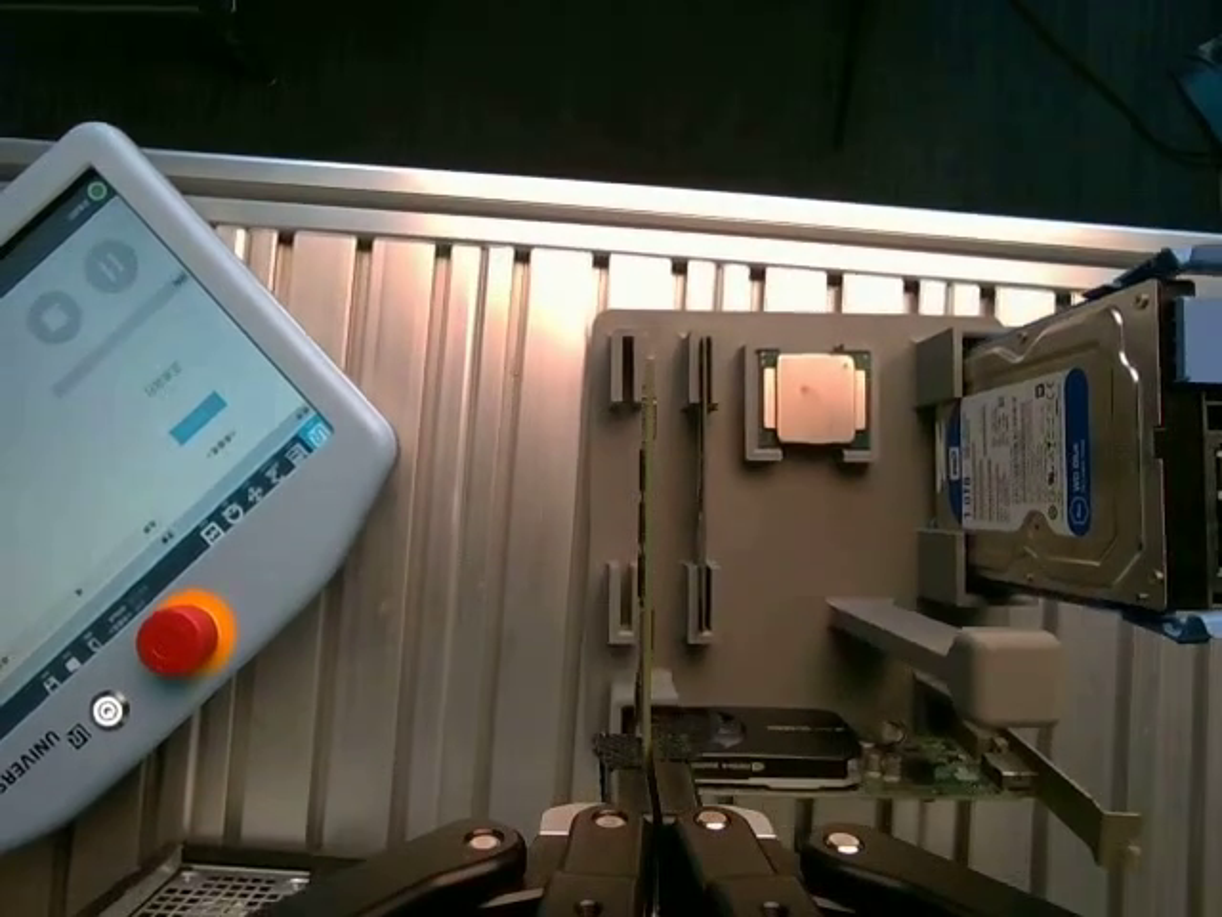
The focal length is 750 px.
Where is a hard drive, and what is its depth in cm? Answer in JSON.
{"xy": [1079, 444], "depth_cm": 25.6}
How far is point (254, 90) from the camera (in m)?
1.23
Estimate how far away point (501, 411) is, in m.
0.37
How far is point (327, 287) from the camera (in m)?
0.37
